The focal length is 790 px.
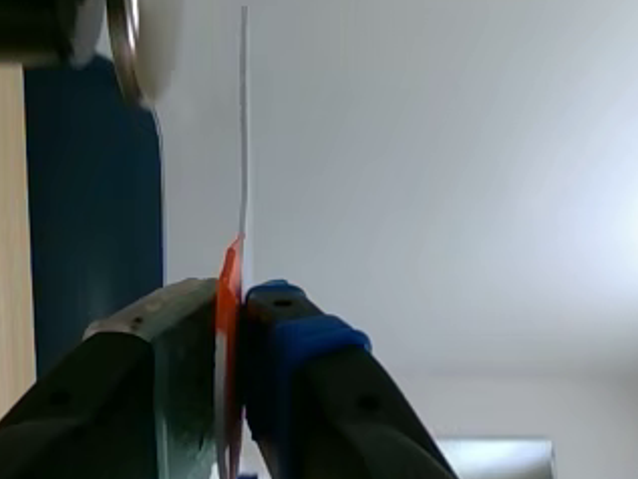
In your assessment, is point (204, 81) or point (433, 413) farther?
point (433, 413)

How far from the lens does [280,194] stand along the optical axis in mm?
1794

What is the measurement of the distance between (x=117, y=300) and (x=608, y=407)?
246.5 centimetres

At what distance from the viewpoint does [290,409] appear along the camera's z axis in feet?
0.324

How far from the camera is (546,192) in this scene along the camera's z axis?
69.70 inches

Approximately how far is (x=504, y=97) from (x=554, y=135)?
167mm

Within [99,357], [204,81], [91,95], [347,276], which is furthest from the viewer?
[347,276]

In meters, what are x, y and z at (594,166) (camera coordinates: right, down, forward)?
(0.583, -0.154, 1.683)

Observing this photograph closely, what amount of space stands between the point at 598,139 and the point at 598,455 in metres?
1.463

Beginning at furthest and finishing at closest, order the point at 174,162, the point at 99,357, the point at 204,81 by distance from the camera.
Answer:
1. the point at 174,162
2. the point at 204,81
3. the point at 99,357

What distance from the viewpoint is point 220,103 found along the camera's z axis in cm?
151.9

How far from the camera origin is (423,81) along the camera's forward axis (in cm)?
146.3

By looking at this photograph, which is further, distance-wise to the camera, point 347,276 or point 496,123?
point 347,276

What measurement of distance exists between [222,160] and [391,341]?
1057mm

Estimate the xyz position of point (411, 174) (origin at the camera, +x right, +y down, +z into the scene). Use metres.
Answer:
(0.198, -0.139, 1.716)

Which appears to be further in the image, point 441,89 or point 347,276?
point 347,276

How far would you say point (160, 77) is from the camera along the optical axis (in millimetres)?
146

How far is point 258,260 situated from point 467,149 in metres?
0.674

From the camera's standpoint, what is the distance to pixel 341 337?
10.3 centimetres

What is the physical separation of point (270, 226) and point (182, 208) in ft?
0.712

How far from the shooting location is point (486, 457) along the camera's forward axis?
8.981 ft

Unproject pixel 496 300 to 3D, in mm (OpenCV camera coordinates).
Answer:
(503, 176, 2243)

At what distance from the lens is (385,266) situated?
2.076 metres
